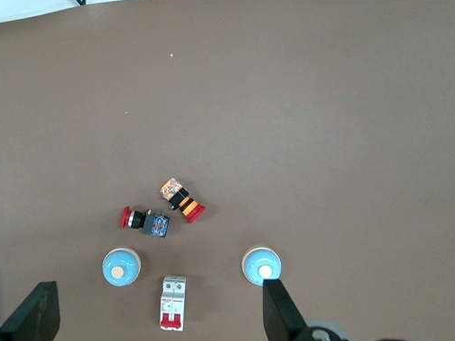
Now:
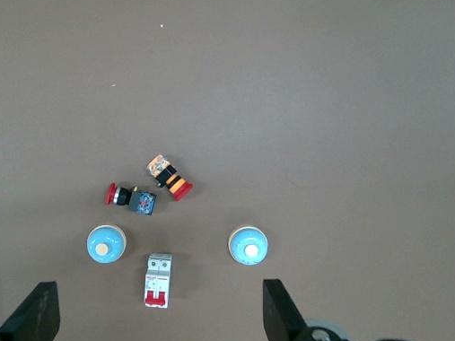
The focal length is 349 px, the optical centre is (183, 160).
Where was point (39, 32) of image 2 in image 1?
[55, 64]
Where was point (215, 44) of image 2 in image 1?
[223, 71]
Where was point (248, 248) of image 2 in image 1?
[261, 268]
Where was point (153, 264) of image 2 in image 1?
[168, 286]
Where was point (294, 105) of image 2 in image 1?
[302, 127]
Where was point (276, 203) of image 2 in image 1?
[288, 223]
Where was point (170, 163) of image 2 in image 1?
[182, 186]
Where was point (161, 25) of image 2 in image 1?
[172, 54]
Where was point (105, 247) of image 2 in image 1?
[120, 270]
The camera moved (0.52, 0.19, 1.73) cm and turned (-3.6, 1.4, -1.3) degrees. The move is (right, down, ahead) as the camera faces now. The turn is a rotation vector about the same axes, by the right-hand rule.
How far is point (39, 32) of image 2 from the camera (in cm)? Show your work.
In image 1: (55, 64)
Lens distortion: small
With the camera's turn undone = (55, 64) rotated by (3.6, -1.4, 1.3) degrees = (45, 36)
Parallax in x = 45 − 39 = 6 px, too small to triangulate
Depth by eye ≈ 58.6 cm
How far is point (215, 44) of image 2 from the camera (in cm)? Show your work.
In image 1: (223, 71)
Lens distortion: small
With the camera's turn undone = (223, 71) rotated by (3.6, -1.4, 1.3) degrees = (217, 48)
Parallax in y = 48 − 44 = 4 px, too small to triangulate
Depth by eye ≈ 57.9 cm
